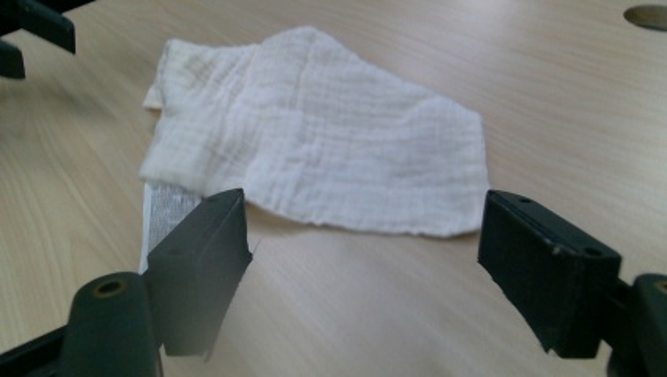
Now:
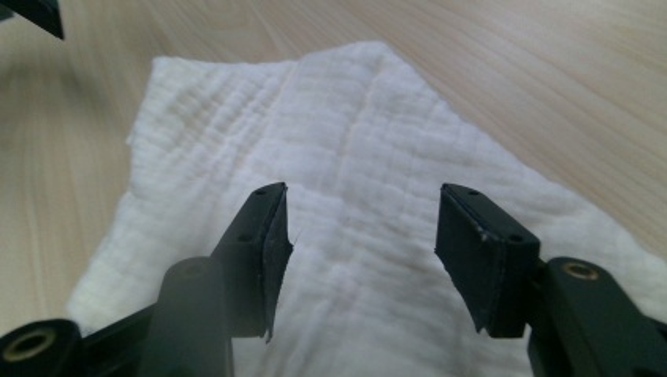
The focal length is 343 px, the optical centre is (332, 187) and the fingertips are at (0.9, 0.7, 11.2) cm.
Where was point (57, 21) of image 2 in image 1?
[72, 38]
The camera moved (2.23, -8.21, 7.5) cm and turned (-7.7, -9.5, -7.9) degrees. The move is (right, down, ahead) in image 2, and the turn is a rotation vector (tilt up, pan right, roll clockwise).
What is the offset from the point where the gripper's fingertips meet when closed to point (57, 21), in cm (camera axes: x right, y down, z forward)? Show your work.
Match in image 1: (72, 38)
Lens distortion: small
Corrected for the turn = (72, 38) rotated by (7.7, 9.5, 7.9) degrees = (162, -32)
Disparity in x = 162 - 57 = 105 px
Pixels from centre = 162 - 332 = -170 px
Depth = (focal length * move right - pixels from centre * move ahead) / disparity = (343 * 2.23 - (-170) * 7.5) / 105 = (764.89 - (-1275)) / 105 = 2039.89 / 105 = 19.4 cm
Right of the camera ~ -15.7 cm
Down from the camera ~ -9.5 cm
Offset = (right, down, depth) - fingertips = (-15.7, -9.5, 19.4) - (0.9, 0.7, 11.2) = (-16.6, -10.2, 8.2) cm
Between the fingers? no
